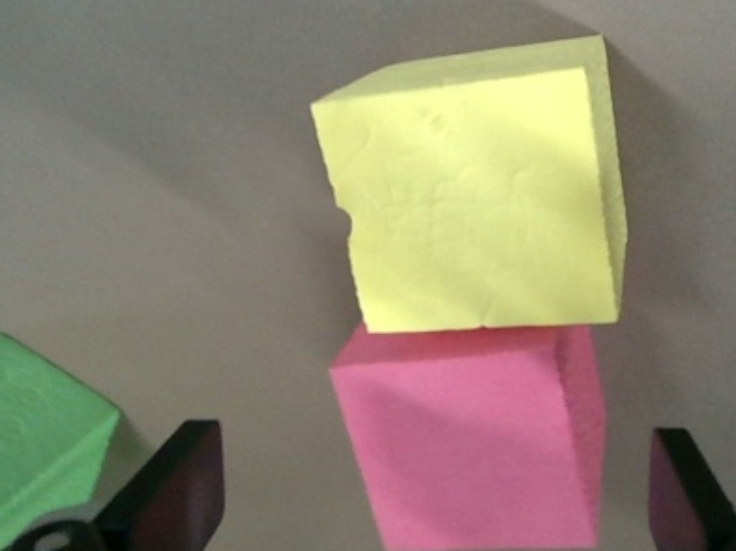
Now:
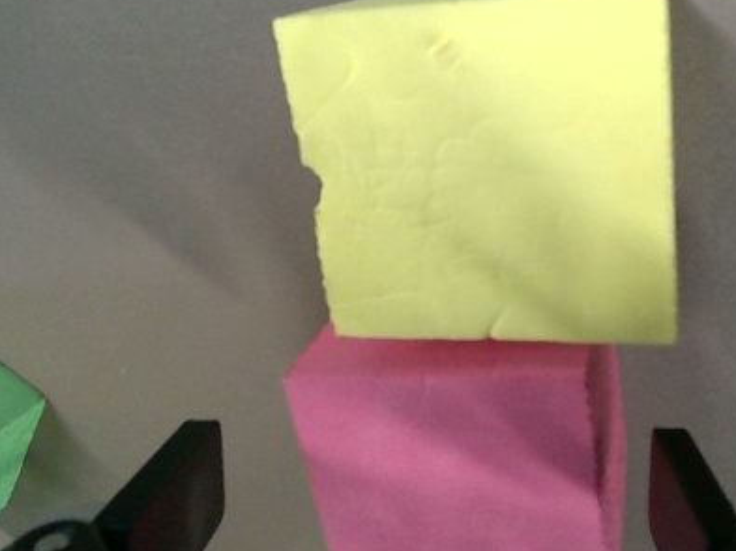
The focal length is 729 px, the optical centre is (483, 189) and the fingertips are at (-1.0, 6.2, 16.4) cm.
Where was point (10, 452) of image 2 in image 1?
[95, 452]
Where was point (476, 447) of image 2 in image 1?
[477, 412]
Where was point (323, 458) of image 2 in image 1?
[362, 428]
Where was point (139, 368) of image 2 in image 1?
[199, 374]
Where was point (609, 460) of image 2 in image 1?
[581, 416]
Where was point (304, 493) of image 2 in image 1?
[349, 457]
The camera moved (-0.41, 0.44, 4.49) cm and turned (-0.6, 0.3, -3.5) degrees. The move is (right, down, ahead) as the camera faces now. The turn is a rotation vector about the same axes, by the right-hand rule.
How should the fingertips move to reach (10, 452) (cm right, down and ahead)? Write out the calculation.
In image 1: (95, 452)
Lens distortion: small
With the camera's turn undone = (95, 452) rotated by (0.6, -0.3, 3.5) degrees = (76, 420)
Disparity in x = 76 - 10 = 66 px
Pixels from centre = 76 - 483 = -407 px
Depth = (focal length * move right - pixels from centre * move ahead) / disparity = (729 * (-0.41) - (-407) * 4.49) / 66 = (-298.89 - (-1827.43)) / 66 = 1528.54 / 66 = 23.2 cm
Right of the camera: about -15.3 cm
Down from the camera: about 8.5 cm
Offset = (right, down, depth) - fingertips = (-15.3, 8.5, 23.2) - (-1.0, 6.2, 16.4) = (-14.3, 2.3, 6.8) cm
Is that point where the fingertips would close? no
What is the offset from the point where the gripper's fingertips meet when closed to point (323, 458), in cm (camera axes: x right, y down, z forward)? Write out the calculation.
In image 1: (362, 428)
Lens distortion: small
With the camera's turn undone = (362, 428) rotated by (0.6, -0.3, 3.5) degrees = (344, 412)
Disparity in y = 412 - 458 = -46 px
Pixels from centre = 412 - 189 = 223 px
Depth = (focal length * move down - pixels from centre * move ahead) / disparity = (729 * 0.44 - 223 * 4.49) / (-46) = (320.76 - 1001.27) / (-46) = -680.51 / (-46) = 14.8 cm
Right of the camera = (x - centre x) * depth / focal length = (323 - 483) * 14.8 / 729 = -3.2 cm
Down from the camera = (y - centre y) * depth / focal length = (458 - 189) * 14.8 / 729 = 5.5 cm
Offset = (right, down, depth) - fingertips = (-3.2, 5.5, 14.8) - (-1.0, 6.2, 16.4) = (-2.2, -0.7, -1.6) cm
Is that point where the fingertips would close? maybe
